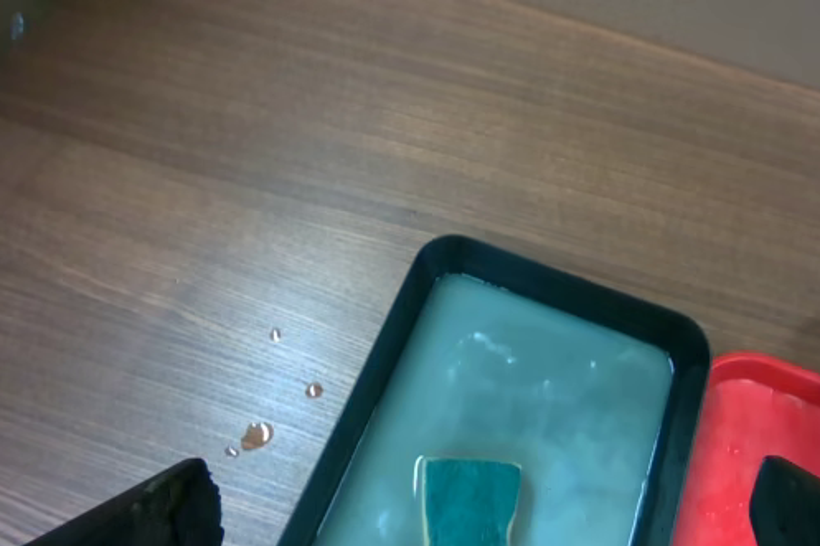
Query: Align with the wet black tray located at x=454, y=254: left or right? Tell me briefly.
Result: Easy: left.
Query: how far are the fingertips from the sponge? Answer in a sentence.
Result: The fingertips are 207 mm from the sponge.
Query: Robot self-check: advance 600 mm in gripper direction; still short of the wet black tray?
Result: no
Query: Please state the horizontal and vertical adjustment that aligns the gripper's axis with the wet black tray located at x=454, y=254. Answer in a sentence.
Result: Shift 20 mm left and 58 mm down.
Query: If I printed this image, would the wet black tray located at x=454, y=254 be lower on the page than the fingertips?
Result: No.
